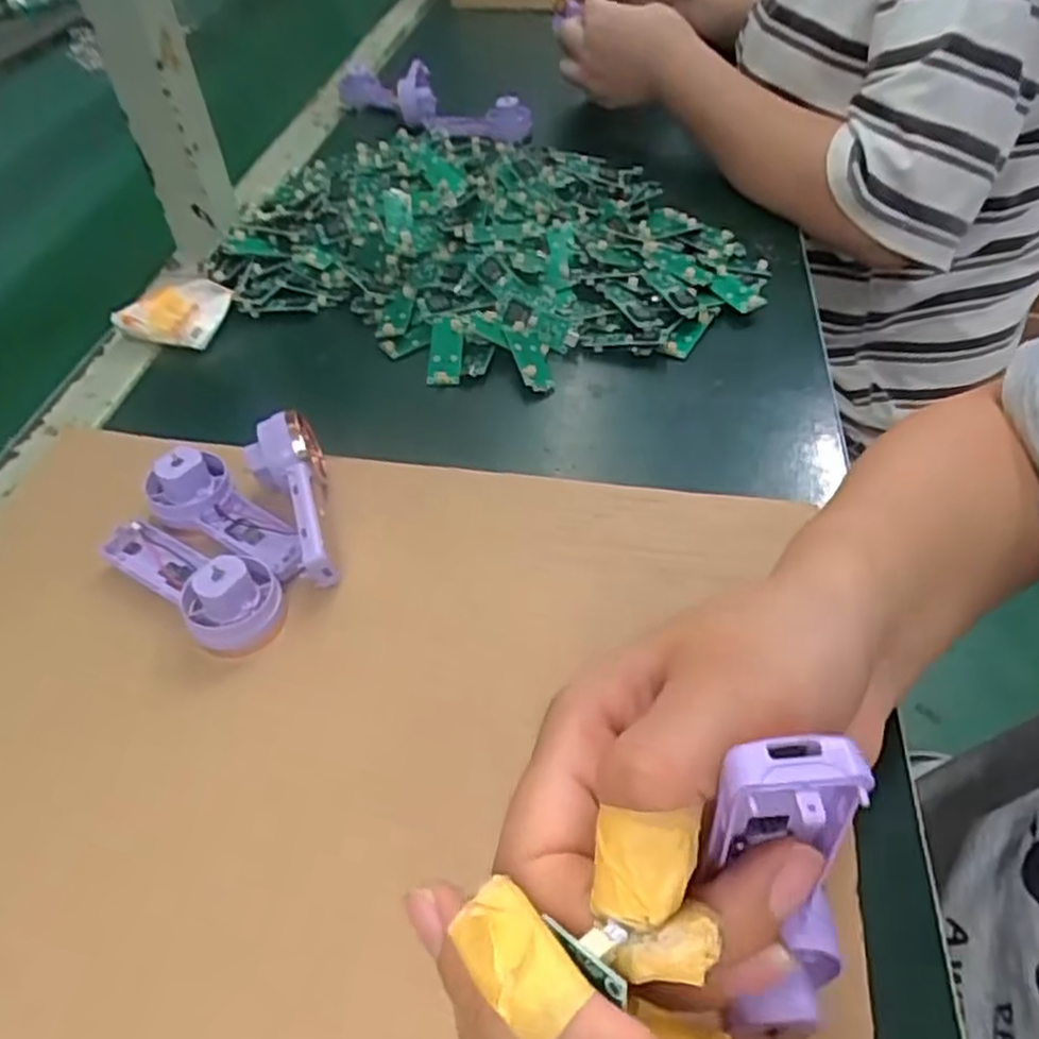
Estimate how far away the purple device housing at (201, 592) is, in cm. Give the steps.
Endpoints: (130, 522), (265, 645)
Physical span: about 8.0 cm
Apparent span = sqrt((265 - 130)^2 + (645 - 522)^2) = 183 px
Focal length: about 770 px
Distance from the camera = focal length * physical span / apparent span = 770 * 8.0 / 183 = 33.7 cm
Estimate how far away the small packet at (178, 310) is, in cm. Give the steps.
Endpoints: (112, 314), (217, 331)
Physical span: about 6.8 cm
Apparent span = sqrt((217 - 112)^2 + (331 - 314)^2) = 106 px
Distance from the camera = focal length * physical span / apparent span = 770 * 6.8 / 106 = 49.4 cm
